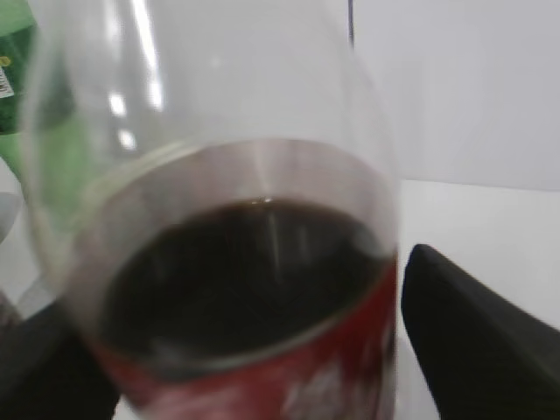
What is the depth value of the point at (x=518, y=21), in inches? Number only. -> 8.8
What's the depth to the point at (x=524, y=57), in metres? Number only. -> 0.234
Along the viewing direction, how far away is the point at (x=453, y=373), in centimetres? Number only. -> 8.5
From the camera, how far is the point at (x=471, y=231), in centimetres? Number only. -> 23.2
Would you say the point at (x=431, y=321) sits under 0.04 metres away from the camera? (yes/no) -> no
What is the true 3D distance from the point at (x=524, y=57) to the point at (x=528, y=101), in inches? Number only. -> 1.0
